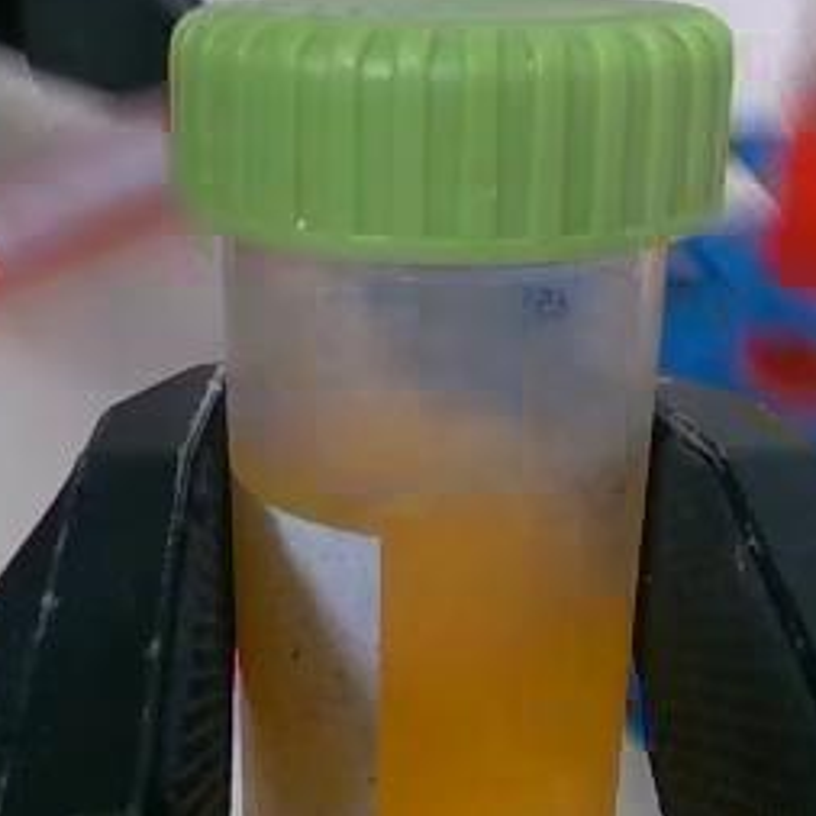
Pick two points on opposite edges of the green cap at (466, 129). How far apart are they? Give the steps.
True span ≈ 3.2 cm
Edge pixels: (175, 129), (727, 129)
Apparent span = 727 − 175 = 552 px
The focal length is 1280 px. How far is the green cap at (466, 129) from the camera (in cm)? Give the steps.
Depth = focal length × true span / apparent span = 1280 × 3.2 / 552 = 7.4 cm
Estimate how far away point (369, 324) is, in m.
0.072
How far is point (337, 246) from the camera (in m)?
0.070
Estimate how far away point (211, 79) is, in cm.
7.2
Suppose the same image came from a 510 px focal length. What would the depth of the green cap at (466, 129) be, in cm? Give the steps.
Depth = focal length × true span / apparent span = 510 × 3.2 / 552 = 3.0 cm
